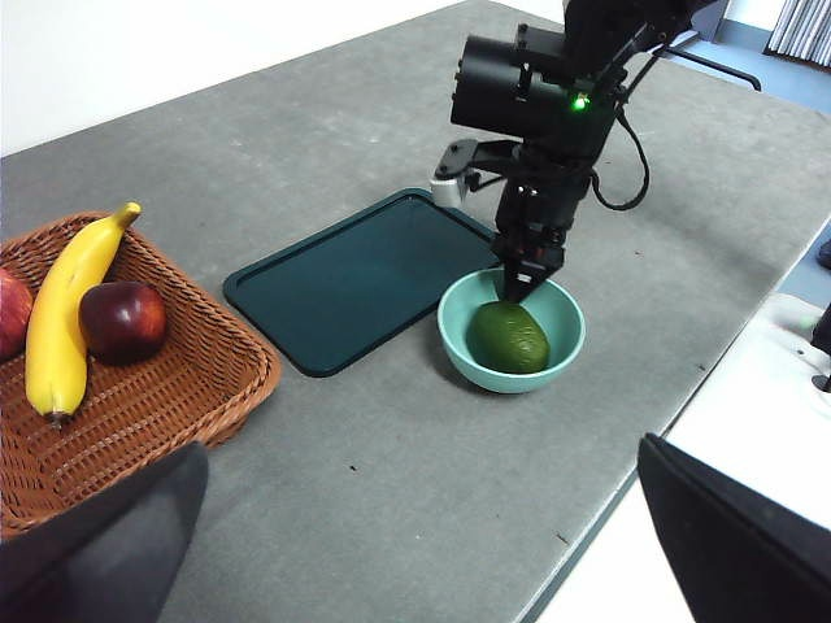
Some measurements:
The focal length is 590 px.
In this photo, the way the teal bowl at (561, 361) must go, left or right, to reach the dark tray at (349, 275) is left.
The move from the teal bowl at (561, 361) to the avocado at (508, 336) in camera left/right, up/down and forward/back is 4.3 cm to the left, 2.0 cm up and 0.3 cm forward.
